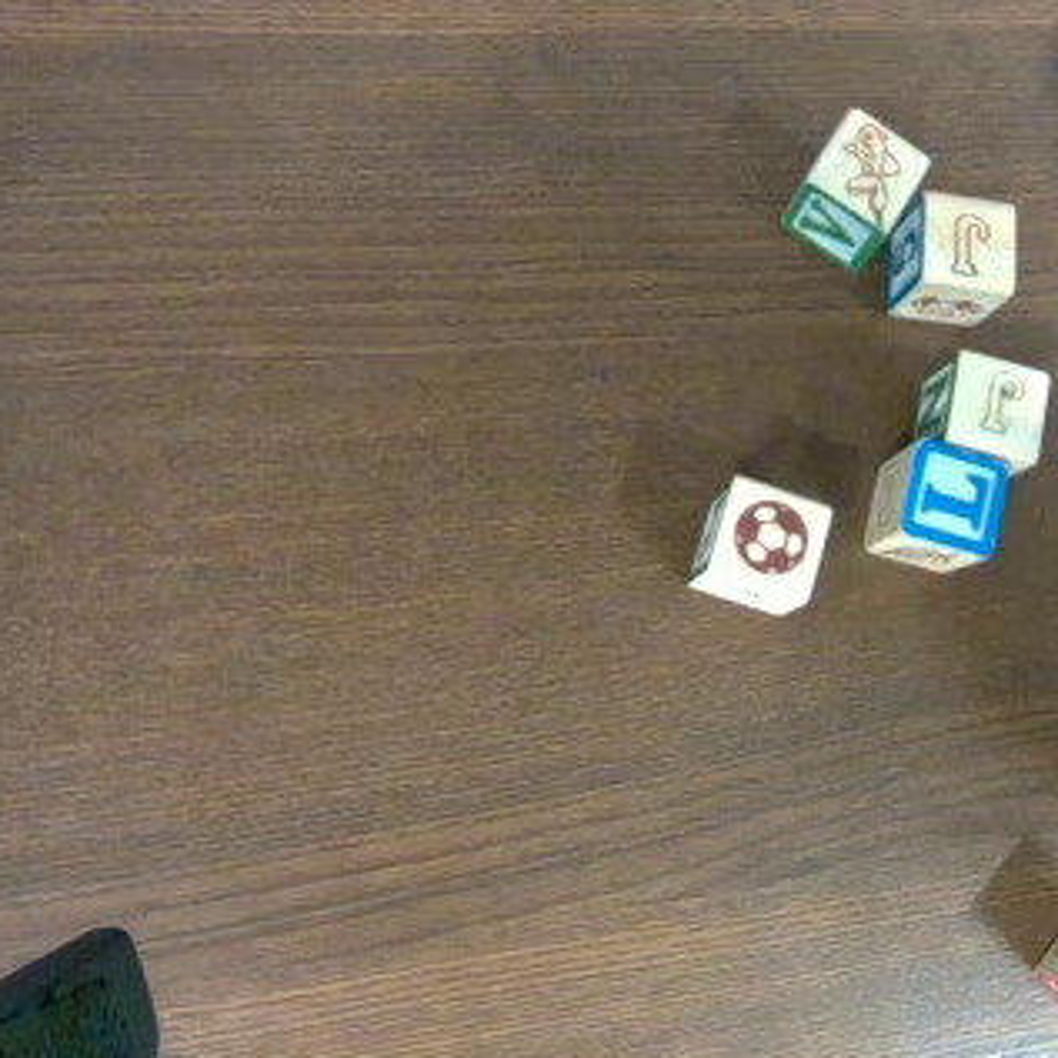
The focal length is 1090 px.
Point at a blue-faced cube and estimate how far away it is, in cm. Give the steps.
Pixel: (939, 495)
Edges: (923, 565), (952, 448)
Size in the image = √((952 - 923)² + (565 - 448)²) = 121 px
Actual size ≈ 3.5 cm
Distance from the camera = focal length · actual size / size in the image = 1090 · 3.5 / 121 = 31.5 cm
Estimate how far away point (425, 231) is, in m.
0.331
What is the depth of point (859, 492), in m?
0.347
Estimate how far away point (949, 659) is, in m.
0.345
